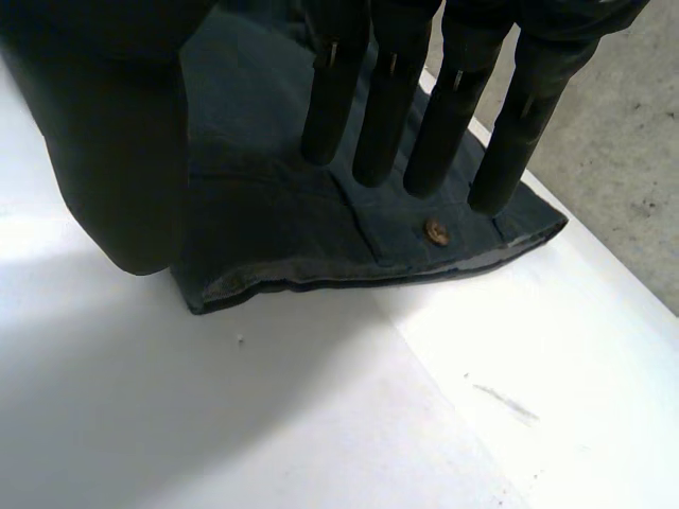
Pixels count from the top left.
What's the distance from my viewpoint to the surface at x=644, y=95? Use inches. Approximately 21.9 inches
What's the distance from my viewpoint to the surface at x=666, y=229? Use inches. Approximately 22.1 inches
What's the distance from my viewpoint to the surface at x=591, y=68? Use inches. Approximately 23.2 inches
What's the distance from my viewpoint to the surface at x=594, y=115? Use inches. Approximately 23.4 inches
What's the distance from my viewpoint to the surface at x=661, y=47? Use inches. Approximately 21.2 inches
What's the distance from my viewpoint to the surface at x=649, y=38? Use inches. Approximately 21.4 inches
